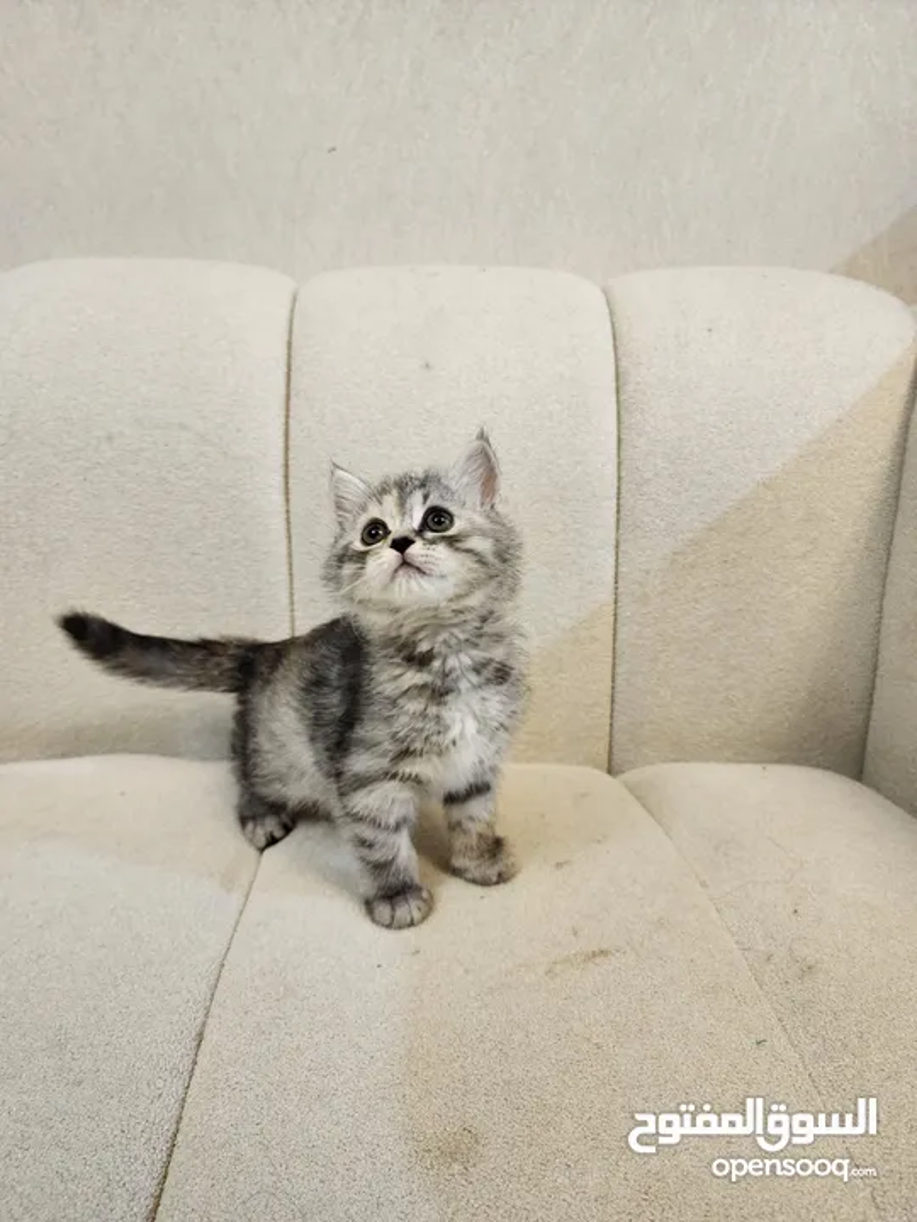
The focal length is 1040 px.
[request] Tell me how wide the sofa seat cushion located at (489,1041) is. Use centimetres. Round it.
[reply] I'd estimate 25 cm.
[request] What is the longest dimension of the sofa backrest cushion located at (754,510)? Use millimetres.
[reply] Roughly 308 mm.
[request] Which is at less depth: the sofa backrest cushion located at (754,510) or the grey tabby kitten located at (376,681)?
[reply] The nearer one is the grey tabby kitten.
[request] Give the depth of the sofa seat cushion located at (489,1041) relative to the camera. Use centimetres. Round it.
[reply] It's about 44 cm away.
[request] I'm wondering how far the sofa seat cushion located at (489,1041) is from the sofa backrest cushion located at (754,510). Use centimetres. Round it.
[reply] ~36 cm
